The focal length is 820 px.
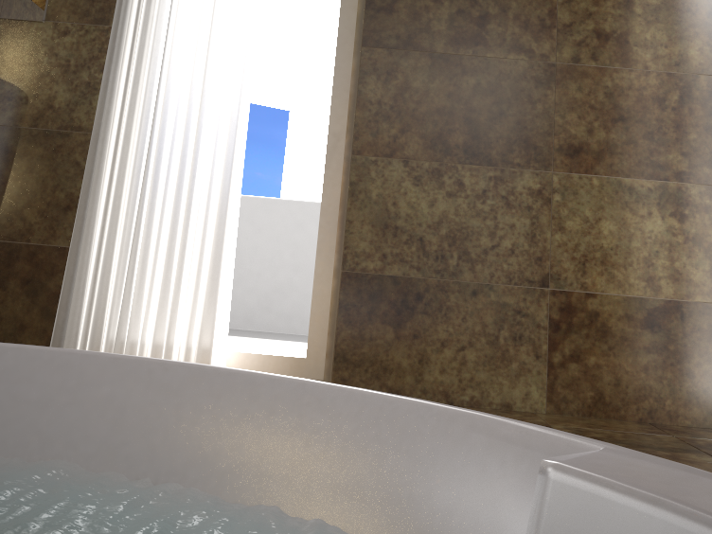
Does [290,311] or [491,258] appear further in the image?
[290,311]

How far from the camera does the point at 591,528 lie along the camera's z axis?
0.71 m

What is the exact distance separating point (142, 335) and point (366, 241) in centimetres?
72

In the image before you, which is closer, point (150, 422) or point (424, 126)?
point (150, 422)

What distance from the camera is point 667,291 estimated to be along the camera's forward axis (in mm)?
2566

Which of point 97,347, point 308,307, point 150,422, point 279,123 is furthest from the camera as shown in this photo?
point 279,123

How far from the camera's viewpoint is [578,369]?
2568 millimetres

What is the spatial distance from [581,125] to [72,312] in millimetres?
1655

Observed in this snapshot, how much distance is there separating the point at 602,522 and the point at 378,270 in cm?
189

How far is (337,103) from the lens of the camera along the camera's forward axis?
2.68 meters

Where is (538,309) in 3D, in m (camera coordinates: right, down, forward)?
(0.55, 0.12, 2.57)

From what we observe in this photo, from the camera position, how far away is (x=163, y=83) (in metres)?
2.58

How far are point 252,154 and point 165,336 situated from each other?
53.2 feet

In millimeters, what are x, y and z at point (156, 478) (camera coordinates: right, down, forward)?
(-248, 254, 1113)

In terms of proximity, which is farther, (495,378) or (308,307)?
(308,307)

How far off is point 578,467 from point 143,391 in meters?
0.65

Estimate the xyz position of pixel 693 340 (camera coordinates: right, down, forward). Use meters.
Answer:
(1.01, 0.21, 2.57)

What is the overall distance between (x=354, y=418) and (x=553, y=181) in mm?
1692

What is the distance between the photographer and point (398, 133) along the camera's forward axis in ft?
8.47

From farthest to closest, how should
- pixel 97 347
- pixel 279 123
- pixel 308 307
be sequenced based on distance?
pixel 279 123
pixel 308 307
pixel 97 347

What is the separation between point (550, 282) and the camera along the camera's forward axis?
8.44 feet

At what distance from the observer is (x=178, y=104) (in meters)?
2.56

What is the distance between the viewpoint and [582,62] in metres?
2.58
